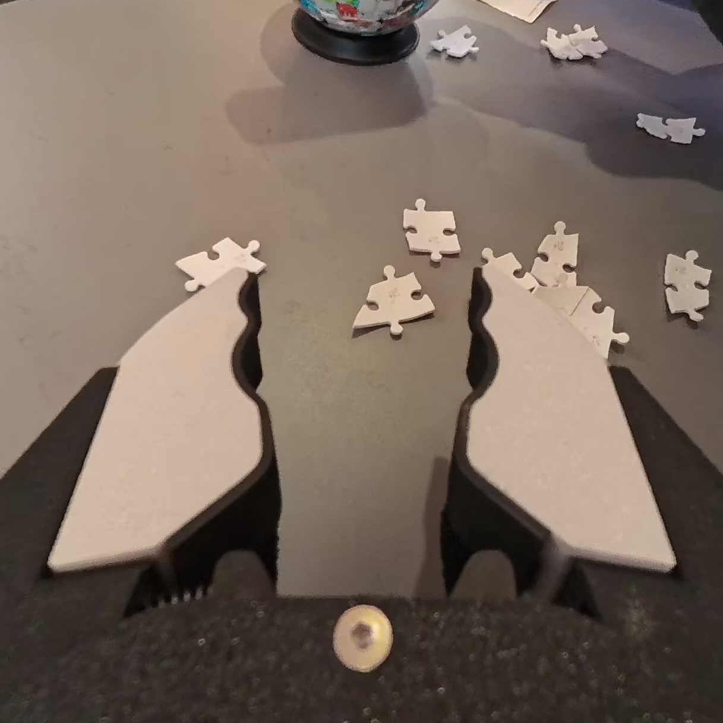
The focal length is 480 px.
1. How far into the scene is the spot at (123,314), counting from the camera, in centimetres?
21.0cm, roughly.
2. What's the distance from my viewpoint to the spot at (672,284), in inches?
Estimated at 9.5in.
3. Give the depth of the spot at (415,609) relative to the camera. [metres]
0.055m or so.
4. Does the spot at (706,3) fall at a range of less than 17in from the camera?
yes
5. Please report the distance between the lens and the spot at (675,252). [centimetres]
25.4cm or so.
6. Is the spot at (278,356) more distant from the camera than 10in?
no
